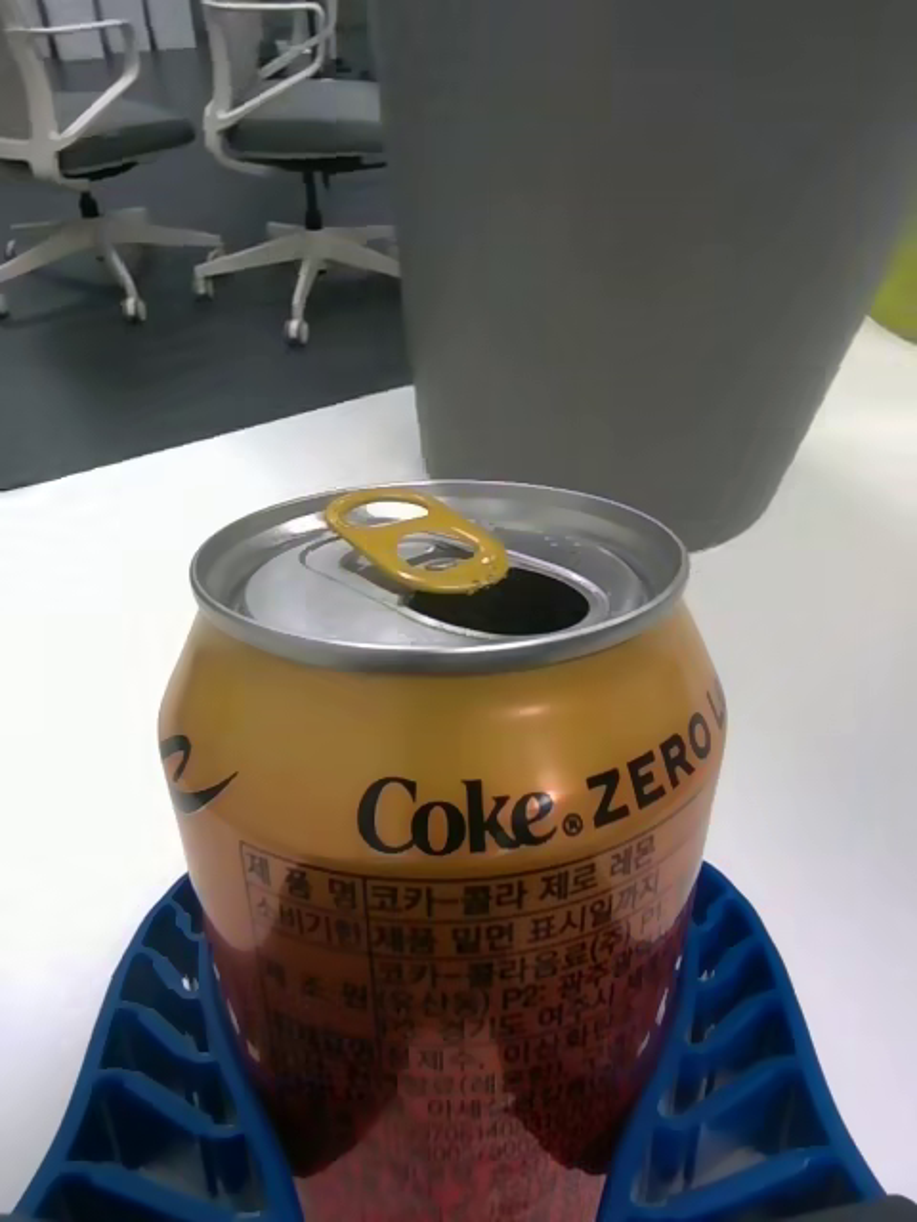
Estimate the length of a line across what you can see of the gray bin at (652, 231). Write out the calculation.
Real span ≈ 15.4 cm
Edge pixels: (402, 275), (881, 275)
Span in pixels = 881 - 402 = 479 px
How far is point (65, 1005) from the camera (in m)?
0.171
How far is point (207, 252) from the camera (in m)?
2.499
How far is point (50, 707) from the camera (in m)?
0.233
